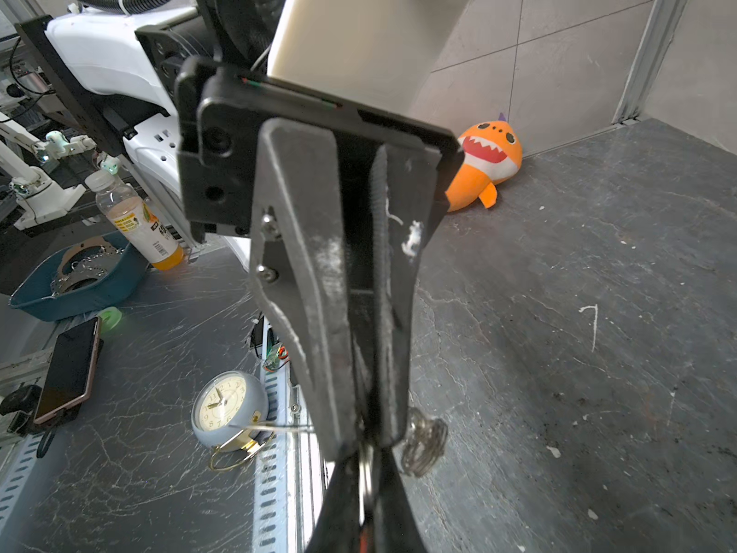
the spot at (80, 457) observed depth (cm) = 42.4
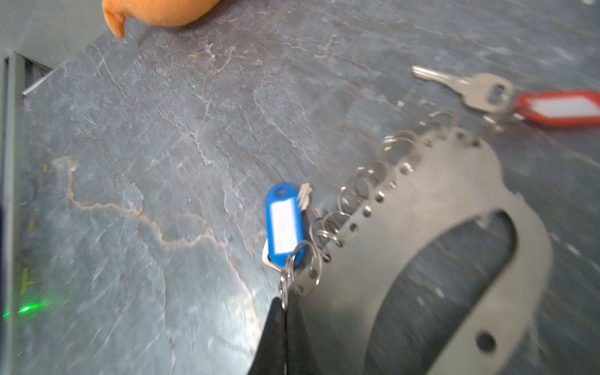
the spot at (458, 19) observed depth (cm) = 14.0
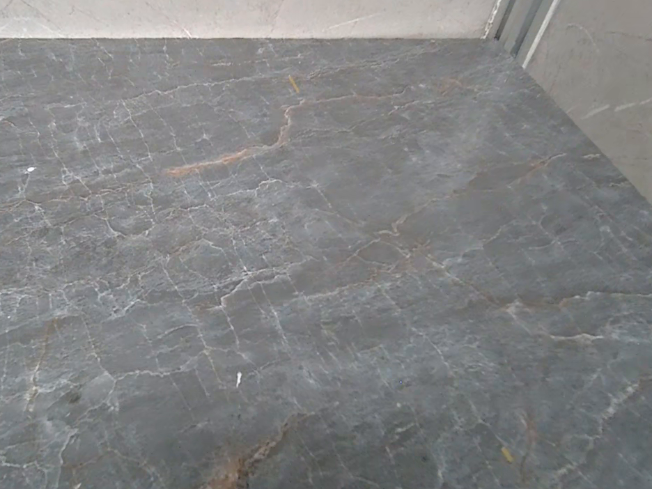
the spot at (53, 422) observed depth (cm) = 16.6
